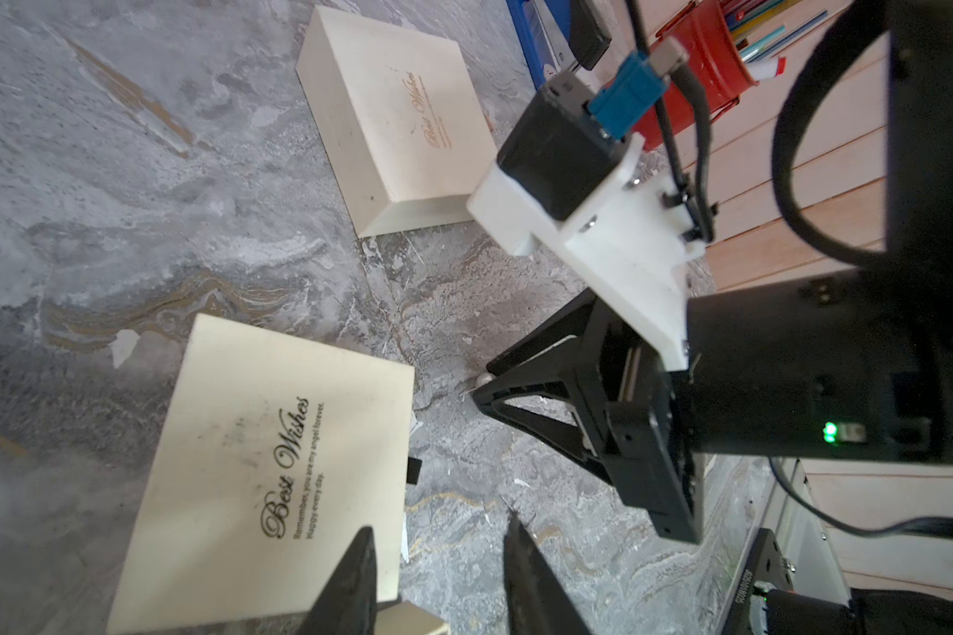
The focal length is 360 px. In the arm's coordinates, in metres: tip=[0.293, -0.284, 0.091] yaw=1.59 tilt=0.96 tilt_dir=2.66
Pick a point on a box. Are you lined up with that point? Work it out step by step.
Box: pixel (383, 77)
Spot straight below the gripper: (374, 519)
Offset right in the image ≈ -0.010 m, ignoring height (the point only appears right of the landing spot because of the viewpoint)
Offset up in the image ≈ 0.183 m
Image right, in the arm's axes = (cos(yaw), sin(yaw)) = (cos(1.59), sin(1.59)) = (-0.019, 1.000)
Image up, in the arm's axes = (-sin(yaw), cos(yaw)) = (-1.000, -0.019)
Move = offset right * image right + offset up * image up = -0.010 * (-0.019, 1.000) + 0.183 * (-1.000, -0.019) = (-0.183, -0.013) m
Target = tip + move = (0.293, -0.284) + (-0.183, -0.013) = (0.110, -0.297) m
Length of the move = sqrt((-0.183)^2 + (-0.013)^2) = 0.183 m
Lined up (within 0.02 m)? 0.183 >= 0.02, so no
